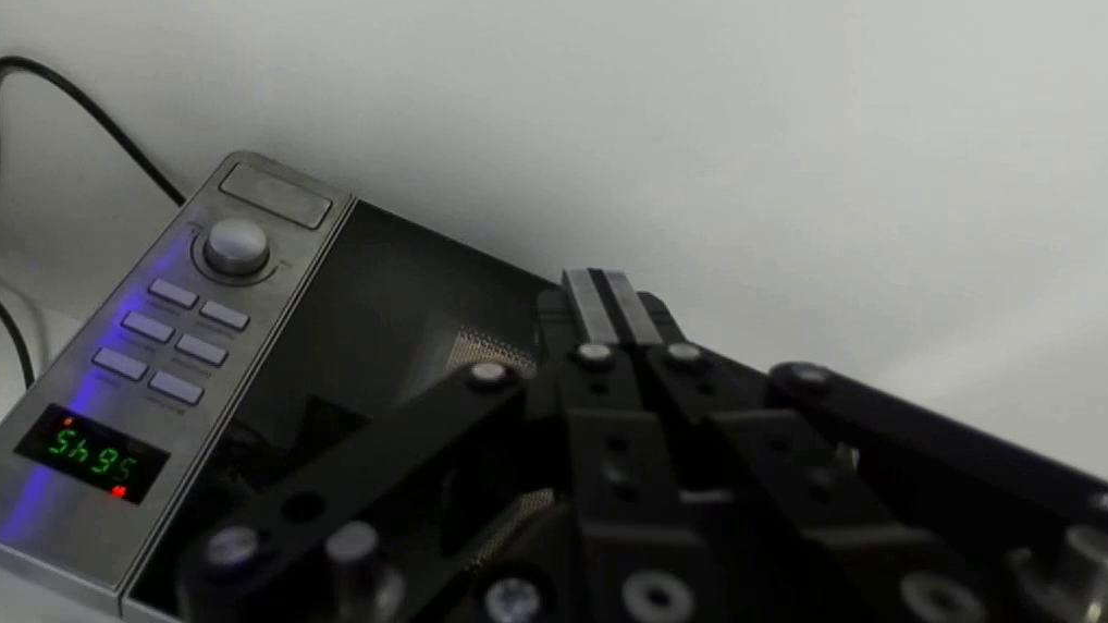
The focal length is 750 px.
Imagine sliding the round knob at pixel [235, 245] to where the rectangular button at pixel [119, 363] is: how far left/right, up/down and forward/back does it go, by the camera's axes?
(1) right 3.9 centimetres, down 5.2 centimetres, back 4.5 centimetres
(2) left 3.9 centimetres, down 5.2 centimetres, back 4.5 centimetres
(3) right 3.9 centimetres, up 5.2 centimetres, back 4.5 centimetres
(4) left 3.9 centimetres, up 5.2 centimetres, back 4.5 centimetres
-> (2) left 3.9 centimetres, down 5.2 centimetres, back 4.5 centimetres
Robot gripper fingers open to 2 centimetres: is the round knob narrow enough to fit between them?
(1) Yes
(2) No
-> (2) No
